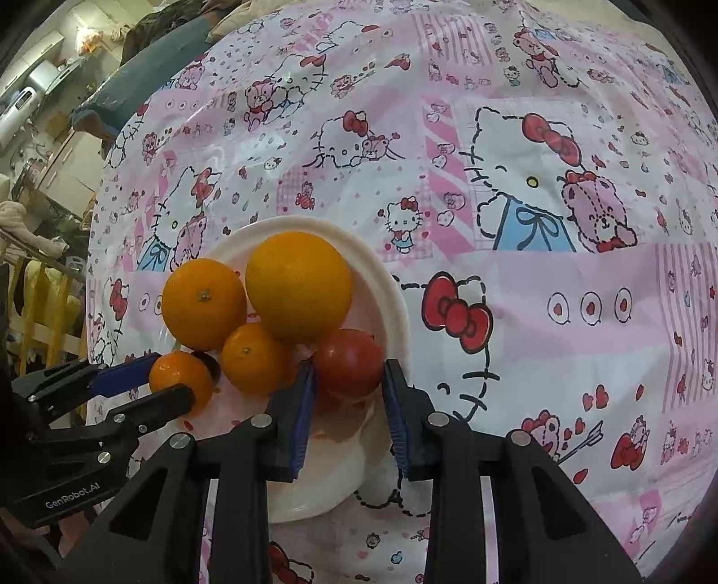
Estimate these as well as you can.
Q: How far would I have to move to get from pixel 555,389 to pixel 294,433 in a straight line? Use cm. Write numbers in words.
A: Twelve centimetres
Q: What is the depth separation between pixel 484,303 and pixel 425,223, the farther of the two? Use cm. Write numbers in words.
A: Three centimetres
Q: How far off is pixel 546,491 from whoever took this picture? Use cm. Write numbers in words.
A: Four centimetres
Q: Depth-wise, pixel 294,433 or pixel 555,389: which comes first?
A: Pixel 294,433
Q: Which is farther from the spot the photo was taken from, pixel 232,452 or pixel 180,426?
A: Pixel 180,426
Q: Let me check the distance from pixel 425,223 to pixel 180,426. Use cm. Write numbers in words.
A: Twenty-two centimetres
